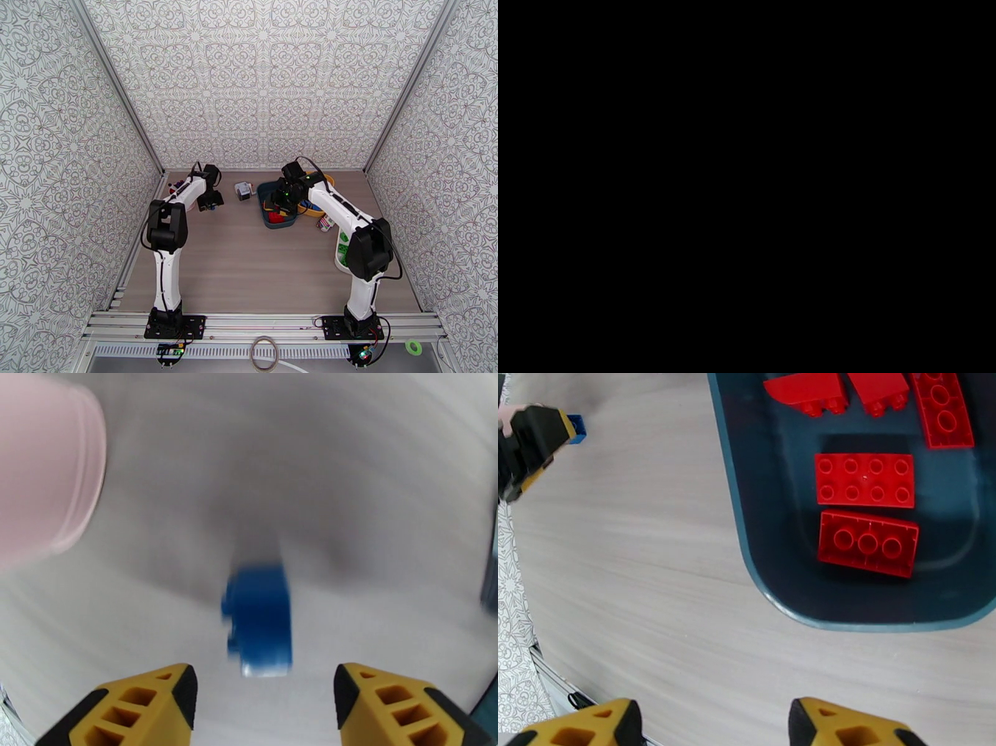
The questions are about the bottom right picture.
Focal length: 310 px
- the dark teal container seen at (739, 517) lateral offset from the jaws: right by 0.9 cm
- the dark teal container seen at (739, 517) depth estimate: 16.4 cm
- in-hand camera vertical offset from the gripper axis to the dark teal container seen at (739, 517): up by 3.0 cm
